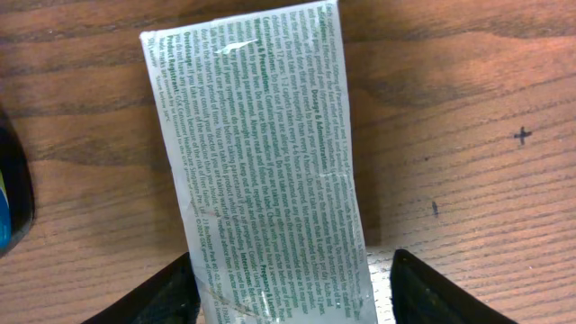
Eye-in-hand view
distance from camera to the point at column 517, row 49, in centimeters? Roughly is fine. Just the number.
10
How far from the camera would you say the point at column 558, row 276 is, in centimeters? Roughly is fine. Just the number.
11
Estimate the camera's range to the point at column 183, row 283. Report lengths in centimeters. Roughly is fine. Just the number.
8
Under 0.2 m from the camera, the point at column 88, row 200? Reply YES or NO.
YES
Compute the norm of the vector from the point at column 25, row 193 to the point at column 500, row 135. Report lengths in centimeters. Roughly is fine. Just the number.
17
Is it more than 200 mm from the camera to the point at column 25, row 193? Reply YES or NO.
NO
